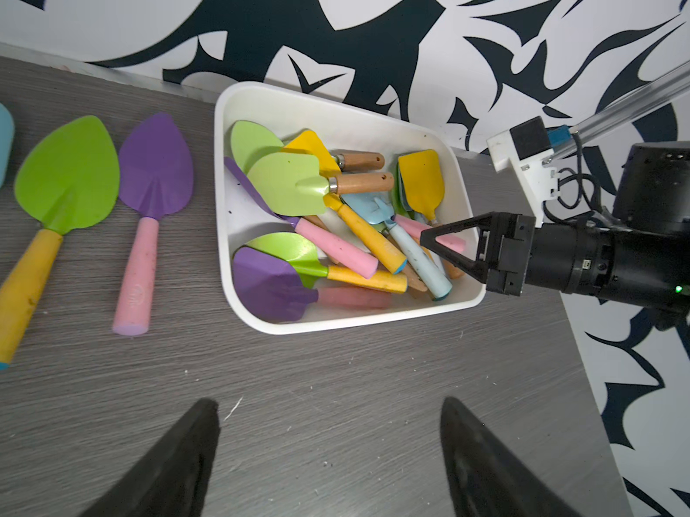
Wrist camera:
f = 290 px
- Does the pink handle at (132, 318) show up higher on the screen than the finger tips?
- Yes
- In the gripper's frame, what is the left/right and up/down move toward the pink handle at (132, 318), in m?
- Left by 0.152 m, down by 0.062 m
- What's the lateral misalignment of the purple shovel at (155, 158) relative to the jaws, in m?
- Left by 0.174 m
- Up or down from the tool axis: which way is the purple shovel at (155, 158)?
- Up
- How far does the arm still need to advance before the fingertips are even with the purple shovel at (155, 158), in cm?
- 25.1 cm
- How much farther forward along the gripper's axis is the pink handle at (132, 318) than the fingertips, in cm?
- 12.4 cm
